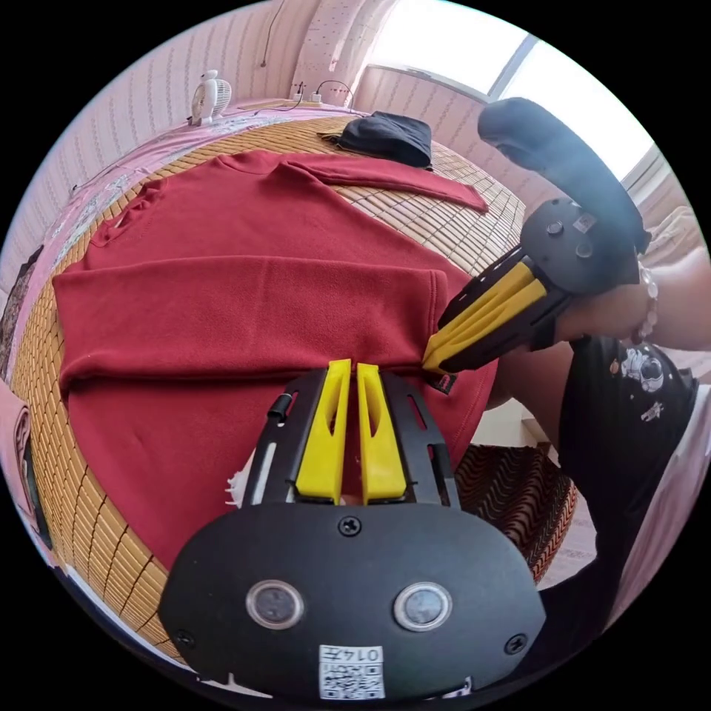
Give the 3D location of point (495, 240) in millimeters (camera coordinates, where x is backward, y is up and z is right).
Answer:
(-330, 251, 281)

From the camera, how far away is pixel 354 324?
0.176m

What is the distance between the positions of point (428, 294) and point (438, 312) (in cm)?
1.9

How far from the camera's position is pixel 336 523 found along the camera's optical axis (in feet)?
0.151

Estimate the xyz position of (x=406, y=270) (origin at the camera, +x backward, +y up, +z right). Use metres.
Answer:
(-0.189, 0.090, 0.047)

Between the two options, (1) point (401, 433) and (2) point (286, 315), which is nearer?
(1) point (401, 433)

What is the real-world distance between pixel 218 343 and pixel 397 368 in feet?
0.499

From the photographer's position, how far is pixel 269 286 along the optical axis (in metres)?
0.173

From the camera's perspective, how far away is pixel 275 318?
0.548 ft

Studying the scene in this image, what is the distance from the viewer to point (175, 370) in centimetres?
13.3

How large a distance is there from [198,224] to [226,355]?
21.7 cm

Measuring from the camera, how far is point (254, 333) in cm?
15.9

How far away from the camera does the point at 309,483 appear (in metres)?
0.061

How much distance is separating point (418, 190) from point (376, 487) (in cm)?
44.8

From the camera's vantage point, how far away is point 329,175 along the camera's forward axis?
243mm

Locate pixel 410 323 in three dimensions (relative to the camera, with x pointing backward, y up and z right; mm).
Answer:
(-185, 36, 48)

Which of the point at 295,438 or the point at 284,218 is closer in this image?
the point at 295,438

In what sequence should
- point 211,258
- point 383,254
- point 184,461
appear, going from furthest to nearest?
point 383,254, point 211,258, point 184,461

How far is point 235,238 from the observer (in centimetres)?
19.4

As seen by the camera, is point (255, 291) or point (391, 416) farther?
point (255, 291)

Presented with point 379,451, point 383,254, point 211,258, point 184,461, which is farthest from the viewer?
point 383,254

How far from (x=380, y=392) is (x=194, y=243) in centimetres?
28.1

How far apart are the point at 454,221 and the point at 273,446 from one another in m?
0.430
